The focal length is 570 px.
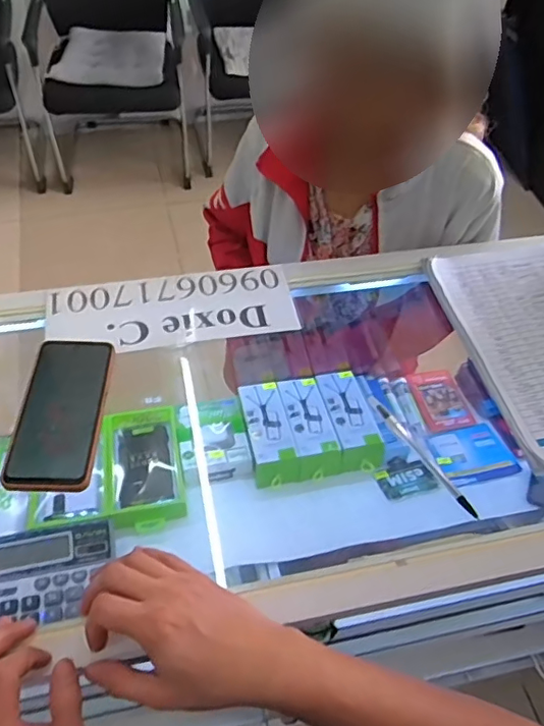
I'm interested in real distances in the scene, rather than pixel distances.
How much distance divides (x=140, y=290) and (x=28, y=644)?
1.231ft

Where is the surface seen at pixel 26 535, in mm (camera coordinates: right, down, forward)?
(-306, 215, 715)

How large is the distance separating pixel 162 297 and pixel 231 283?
0.274 feet

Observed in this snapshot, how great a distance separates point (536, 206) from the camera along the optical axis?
8.300ft

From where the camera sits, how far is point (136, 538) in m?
0.73

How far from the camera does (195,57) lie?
2484 mm

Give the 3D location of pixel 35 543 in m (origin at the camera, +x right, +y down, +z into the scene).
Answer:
(-0.291, 0.222, 0.704)

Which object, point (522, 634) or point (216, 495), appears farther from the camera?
point (522, 634)

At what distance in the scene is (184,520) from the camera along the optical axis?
0.77 metres

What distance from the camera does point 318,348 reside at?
929mm

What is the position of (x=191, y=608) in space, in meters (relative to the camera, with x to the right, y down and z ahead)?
(-0.058, 0.177, 0.413)

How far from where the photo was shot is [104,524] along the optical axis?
2.345 ft

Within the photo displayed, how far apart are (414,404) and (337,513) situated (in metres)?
0.23

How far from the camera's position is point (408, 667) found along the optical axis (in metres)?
1.29

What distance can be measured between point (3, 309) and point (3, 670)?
0.39 meters

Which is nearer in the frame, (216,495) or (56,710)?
(56,710)

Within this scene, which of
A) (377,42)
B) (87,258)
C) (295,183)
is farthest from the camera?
(87,258)

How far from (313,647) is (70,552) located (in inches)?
15.08

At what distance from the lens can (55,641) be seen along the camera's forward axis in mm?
442

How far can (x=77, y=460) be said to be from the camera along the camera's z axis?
0.52m

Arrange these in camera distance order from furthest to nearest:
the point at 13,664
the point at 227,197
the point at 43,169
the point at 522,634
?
the point at 43,169, the point at 522,634, the point at 227,197, the point at 13,664

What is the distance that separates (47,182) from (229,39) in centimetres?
97.5

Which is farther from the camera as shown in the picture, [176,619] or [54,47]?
[54,47]
